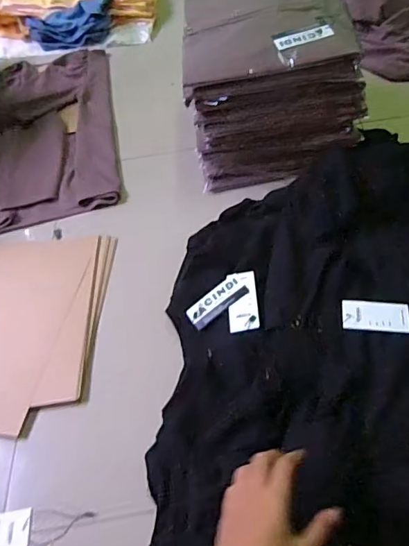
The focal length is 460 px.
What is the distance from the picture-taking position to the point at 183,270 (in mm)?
730

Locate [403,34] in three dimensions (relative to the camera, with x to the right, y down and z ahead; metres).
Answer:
(0.464, -0.557, 0.965)

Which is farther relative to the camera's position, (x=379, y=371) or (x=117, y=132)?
(x=117, y=132)

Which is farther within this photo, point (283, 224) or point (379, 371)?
point (283, 224)

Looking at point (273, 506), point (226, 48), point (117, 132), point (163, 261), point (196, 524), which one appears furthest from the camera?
point (117, 132)

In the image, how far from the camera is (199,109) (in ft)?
2.345

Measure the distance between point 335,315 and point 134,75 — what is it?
0.734 m

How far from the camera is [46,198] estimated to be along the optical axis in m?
0.879

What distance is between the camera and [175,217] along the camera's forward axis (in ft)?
2.693

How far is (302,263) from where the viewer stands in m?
0.669

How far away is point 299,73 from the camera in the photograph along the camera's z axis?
65.5 cm

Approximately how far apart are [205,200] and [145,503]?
45.7 cm

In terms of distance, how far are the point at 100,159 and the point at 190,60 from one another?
30.3 cm

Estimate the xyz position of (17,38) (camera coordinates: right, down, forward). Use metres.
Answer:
(-0.491, -0.618, 1.200)

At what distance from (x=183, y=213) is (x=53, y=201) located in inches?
9.66

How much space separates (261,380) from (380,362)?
0.156 m

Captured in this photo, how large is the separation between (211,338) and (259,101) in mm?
367

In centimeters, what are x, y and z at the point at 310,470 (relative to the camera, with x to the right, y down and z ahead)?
(12.2, 21.6, 54.9)

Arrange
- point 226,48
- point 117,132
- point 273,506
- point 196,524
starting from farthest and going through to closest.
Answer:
1. point 117,132
2. point 226,48
3. point 196,524
4. point 273,506

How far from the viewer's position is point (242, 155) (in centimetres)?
79.0

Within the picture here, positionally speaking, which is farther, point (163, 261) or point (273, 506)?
point (163, 261)

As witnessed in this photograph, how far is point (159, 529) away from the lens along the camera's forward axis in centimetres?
57.4

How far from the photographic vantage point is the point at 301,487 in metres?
0.540
